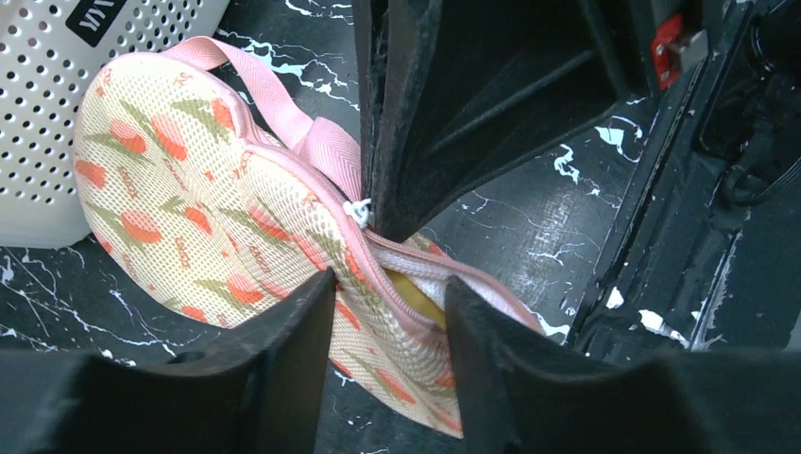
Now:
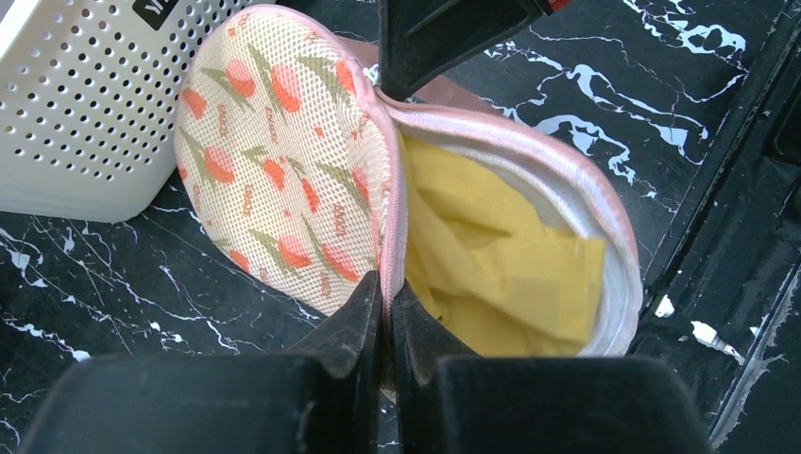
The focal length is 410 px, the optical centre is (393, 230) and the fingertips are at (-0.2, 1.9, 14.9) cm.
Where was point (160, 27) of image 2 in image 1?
[97, 44]
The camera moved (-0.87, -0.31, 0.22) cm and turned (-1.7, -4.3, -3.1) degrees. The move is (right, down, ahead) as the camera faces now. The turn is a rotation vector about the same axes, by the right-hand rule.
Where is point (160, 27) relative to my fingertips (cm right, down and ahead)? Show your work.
Match in image 1: (97, 44)
Lens distortion: small
Without the rotation = (97, 44) rotated by (1.7, 4.3, 3.1) degrees = (148, 24)
Parallax in x = 148 − 160 = -12 px
Pixels from centre = 148 − 393 = -245 px
Depth = (focal length × move right − pixels from centre × move ahead) ÷ parallax = (410 × (-0.87) − (-245) × 0.22) ÷ (-12) = (-356.7 − (-53.9)) ÷ (-12) = -302.8 ÷ (-12) = 25.2 cm
Right of the camera ≈ -14.6 cm
Down from the camera ≈ -12.7 cm
From the fingertips = (right, down, depth) − fingertips = (-14.6, -12.7, 25.2) − (-0.2, 1.9, 14.9) = (-14.4, -14.6, 10.3) cm
Between the fingers? no
